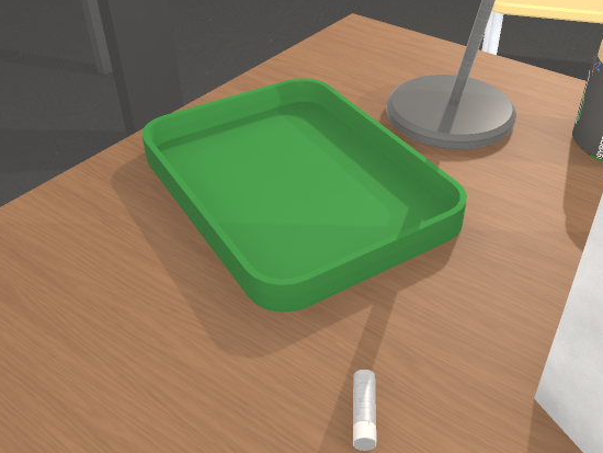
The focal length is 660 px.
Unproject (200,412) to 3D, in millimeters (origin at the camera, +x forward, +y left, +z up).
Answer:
(423, 64, -118)

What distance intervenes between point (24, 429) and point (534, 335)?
0.34 meters

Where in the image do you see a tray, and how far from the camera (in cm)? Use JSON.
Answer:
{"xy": [302, 190], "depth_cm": 59.5}

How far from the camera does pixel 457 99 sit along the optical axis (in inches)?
26.35

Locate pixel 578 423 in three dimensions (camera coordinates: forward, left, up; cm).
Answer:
(38.7, -16.7, -11.9)

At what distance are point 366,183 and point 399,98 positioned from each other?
14.1cm

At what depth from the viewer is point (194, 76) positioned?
2322 mm

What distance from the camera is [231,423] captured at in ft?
1.36

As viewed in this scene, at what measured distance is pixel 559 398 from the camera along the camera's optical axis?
1.300 feet

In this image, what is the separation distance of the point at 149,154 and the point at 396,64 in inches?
13.29

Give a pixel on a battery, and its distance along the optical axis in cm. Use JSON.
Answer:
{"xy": [364, 410], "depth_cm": 40.3}

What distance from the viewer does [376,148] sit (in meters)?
0.64

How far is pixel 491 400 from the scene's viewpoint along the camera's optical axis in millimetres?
422

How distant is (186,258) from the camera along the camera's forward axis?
53.4 cm

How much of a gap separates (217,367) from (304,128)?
1.000 ft

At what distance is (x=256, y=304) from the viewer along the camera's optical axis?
0.49 m
